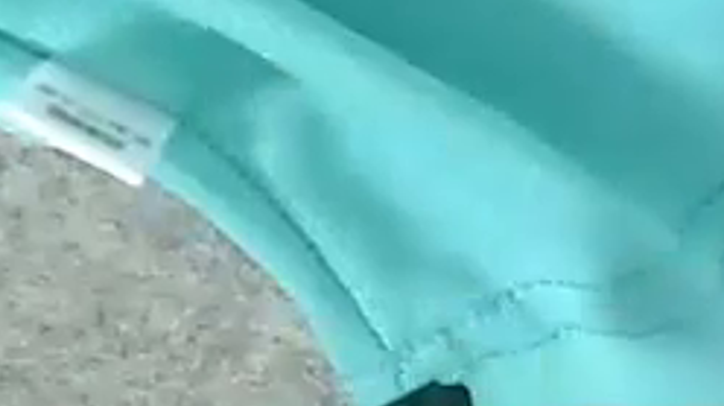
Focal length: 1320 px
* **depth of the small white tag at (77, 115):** 0.161 metres.
